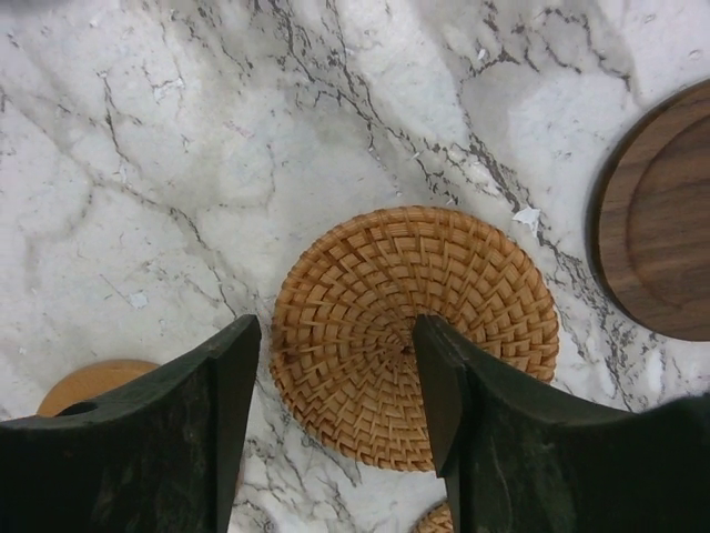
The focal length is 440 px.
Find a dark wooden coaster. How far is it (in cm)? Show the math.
Pixel: (661, 222)
Opposite edges: (647, 116), (647, 328)
Size in the image = 328 − 116 = 212 px
Actual size ≈ 7.2 cm
Depth = focal length × actual size / size in the image = 440 × 7.2 / 212 = 14.9 cm
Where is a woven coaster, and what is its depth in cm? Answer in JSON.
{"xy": [372, 322], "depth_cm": 16.1}
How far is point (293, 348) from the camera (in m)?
0.17
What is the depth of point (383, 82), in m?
0.14
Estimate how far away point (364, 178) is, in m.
0.15
